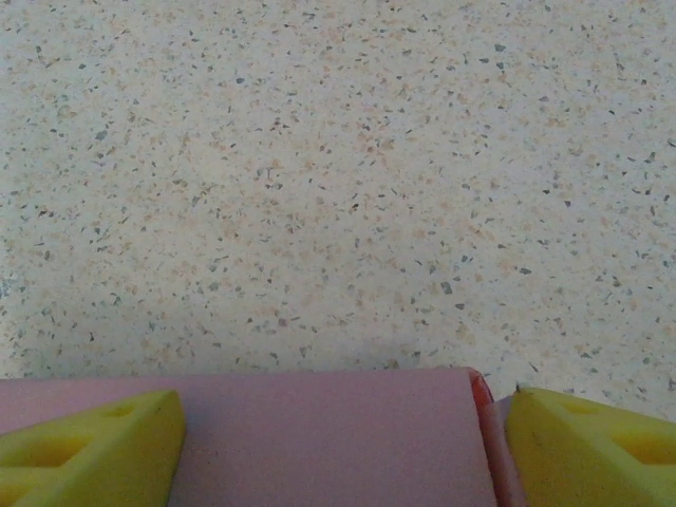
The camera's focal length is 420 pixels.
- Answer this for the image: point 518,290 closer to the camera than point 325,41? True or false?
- True
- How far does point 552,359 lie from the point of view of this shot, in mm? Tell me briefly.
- Maybe 136 mm.
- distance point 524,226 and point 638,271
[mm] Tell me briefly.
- Close to 41 mm.
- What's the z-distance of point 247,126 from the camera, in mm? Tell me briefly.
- 170 mm from the camera.
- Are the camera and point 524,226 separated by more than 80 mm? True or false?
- True
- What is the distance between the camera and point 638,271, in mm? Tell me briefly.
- 142 mm or so.
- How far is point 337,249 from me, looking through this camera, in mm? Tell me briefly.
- 152 mm from the camera.
